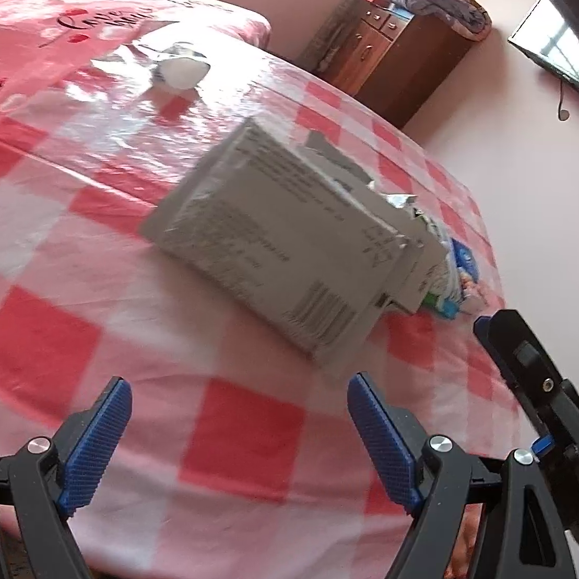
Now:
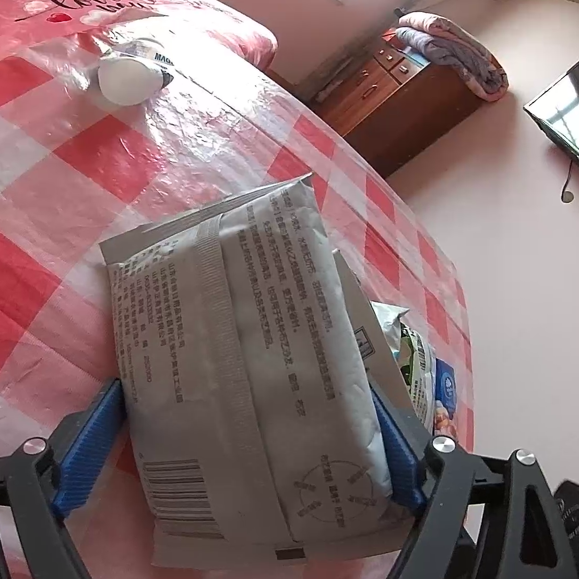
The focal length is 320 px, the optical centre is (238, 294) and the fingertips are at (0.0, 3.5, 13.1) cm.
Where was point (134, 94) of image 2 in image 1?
[192, 80]
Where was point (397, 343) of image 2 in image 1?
[409, 219]
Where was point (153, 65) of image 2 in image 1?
[199, 59]
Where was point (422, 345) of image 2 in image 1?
[435, 222]
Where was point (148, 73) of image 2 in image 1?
[199, 65]
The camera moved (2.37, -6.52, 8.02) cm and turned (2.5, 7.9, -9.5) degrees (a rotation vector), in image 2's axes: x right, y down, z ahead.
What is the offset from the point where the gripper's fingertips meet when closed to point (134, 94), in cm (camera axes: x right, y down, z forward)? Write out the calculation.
In image 1: (192, 80)
Lens distortion: too large to triangulate
Depth ≈ 17.7 cm
Right of the camera ≈ -7.0 cm
Down from the camera ≈ -13.5 cm
From the fingertips = (right, down, depth) - fingertips = (-7.0, -13.5, 17.7) - (0.0, 3.5, 13.1) = (-7.0, -17.0, 4.6) cm
Between the fingers? no
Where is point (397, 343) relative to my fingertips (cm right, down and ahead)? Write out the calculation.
In image 1: (409, 219)
Lens distortion: too large to triangulate
Depth ≈ 17.8 cm
Right of the camera ≈ 9.8 cm
Down from the camera ≈ 3.0 cm
From the fingertips = (right, down, depth) - fingertips = (9.8, 3.0, 17.8) - (0.0, 3.5, 13.1) = (9.8, -0.5, 4.7) cm
Between the fingers? no
